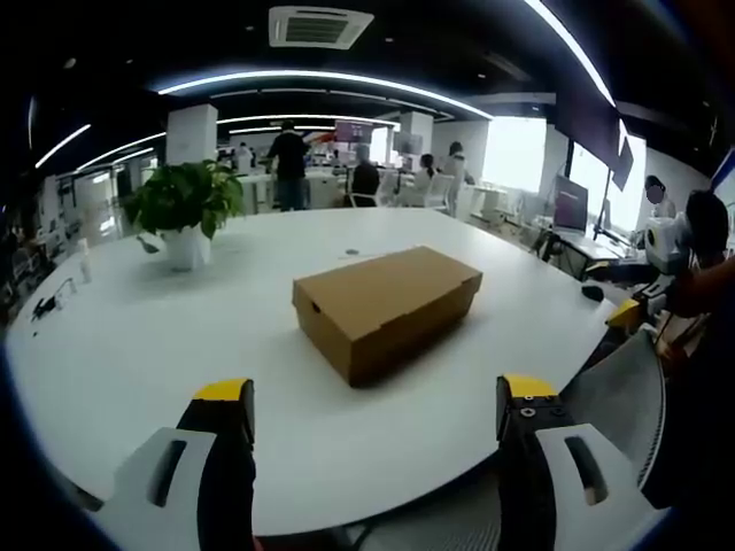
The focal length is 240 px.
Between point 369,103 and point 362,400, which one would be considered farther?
point 369,103

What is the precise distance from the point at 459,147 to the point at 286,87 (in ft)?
12.428

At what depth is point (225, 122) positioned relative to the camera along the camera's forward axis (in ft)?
14.890

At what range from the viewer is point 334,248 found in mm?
726

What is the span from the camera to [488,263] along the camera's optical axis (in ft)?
2.361

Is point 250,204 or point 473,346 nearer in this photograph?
point 473,346

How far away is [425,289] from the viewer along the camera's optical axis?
0.358 meters

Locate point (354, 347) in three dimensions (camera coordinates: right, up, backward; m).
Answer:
(-0.024, -0.081, -0.257)

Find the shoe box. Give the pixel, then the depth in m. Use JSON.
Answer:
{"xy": [385, 308], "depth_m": 0.310}

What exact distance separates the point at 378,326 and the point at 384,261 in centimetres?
18.2

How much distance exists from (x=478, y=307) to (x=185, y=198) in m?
0.700

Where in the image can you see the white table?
(138,344)

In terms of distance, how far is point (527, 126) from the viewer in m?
3.872

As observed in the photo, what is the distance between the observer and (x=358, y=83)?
12.878ft

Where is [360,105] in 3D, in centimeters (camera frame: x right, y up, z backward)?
(-44.9, 460.3, -546.8)

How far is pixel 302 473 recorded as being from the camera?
7.02 inches

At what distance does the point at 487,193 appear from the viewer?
4477 millimetres

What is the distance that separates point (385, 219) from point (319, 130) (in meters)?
6.286

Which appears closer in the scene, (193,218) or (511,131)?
(193,218)

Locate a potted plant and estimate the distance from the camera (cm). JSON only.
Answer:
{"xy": [184, 207], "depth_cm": 42.2}
